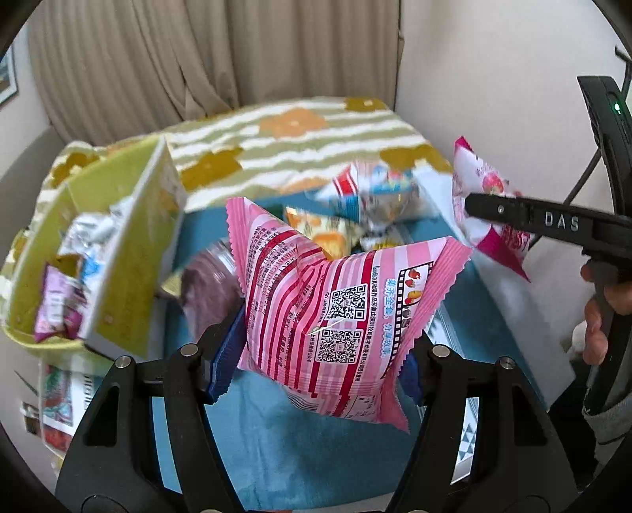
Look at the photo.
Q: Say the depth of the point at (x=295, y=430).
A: Around 17.4 cm
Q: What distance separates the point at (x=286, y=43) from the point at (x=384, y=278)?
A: Around 132.8 cm
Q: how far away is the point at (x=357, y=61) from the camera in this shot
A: Around 102.1 cm
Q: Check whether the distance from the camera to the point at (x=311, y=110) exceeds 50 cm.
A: Yes
